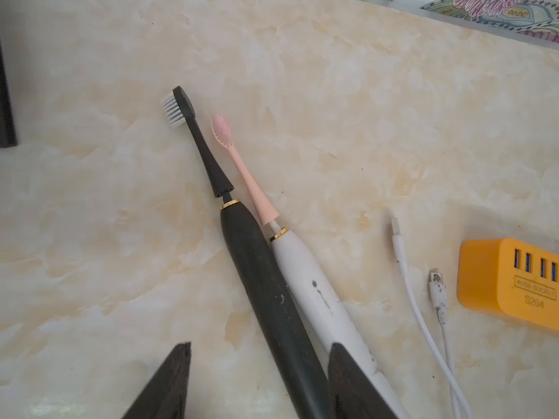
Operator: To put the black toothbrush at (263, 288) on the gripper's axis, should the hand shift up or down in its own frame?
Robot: In the gripper frame, pointing straight at the black toothbrush at (263, 288) requires the gripper to move down.
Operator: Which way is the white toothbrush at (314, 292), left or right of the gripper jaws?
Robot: It's right for the white toothbrush at (314, 292).
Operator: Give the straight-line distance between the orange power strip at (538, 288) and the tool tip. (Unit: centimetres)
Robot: Distance is 21.0 centimetres.
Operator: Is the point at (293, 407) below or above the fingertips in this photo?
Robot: The point at (293, 407) appears below the fingertips in the photo.
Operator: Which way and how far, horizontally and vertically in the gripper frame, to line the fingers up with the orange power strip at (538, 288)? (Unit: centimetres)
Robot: Go 18.8 centimetres right and 4.6 centimetres down.
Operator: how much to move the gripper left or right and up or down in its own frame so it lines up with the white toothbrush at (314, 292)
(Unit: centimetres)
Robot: It's 3.2 centimetres right and 3.3 centimetres down in the gripper's frame.
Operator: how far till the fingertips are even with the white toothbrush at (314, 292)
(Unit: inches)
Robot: Roughly 2.6 inches.
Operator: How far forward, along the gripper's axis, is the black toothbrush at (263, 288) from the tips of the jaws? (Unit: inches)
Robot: I'd say 2.5 inches.
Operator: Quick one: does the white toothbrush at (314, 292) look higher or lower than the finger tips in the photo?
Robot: The white toothbrush at (314, 292) is higher in the photo.
